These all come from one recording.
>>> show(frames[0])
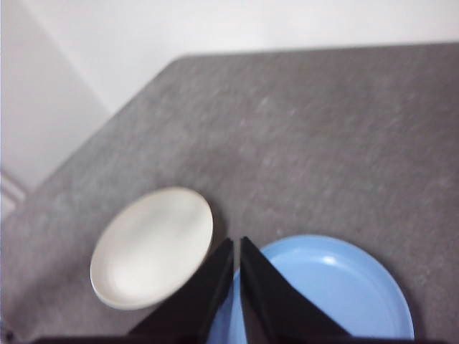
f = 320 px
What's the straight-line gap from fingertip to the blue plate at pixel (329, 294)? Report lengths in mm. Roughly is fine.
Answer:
287
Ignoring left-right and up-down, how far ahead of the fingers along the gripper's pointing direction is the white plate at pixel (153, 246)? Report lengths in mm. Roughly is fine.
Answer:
329
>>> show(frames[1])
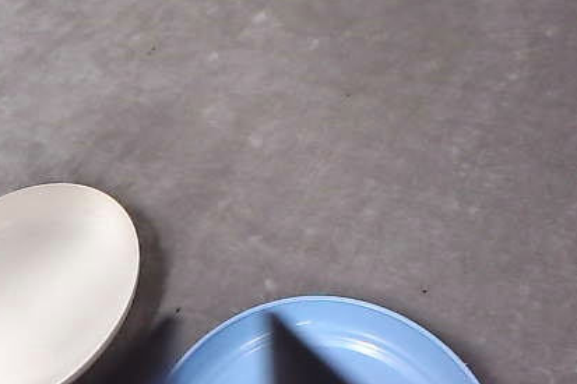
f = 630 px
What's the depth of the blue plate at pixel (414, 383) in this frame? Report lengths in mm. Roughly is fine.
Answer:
362
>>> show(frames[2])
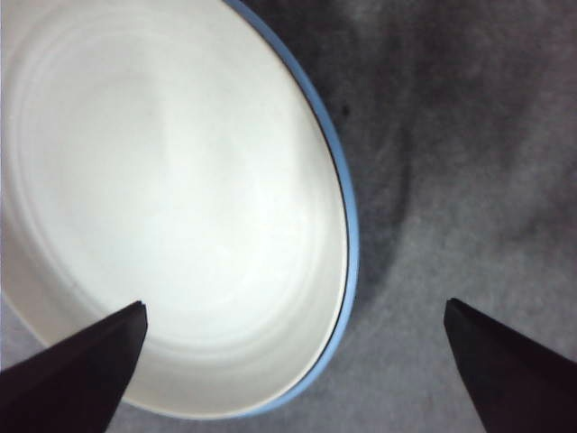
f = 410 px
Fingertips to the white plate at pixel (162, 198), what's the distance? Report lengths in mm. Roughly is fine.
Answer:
113
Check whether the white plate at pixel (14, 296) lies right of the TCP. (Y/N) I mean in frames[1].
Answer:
N.
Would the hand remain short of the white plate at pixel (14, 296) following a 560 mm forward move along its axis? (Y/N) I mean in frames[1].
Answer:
N.
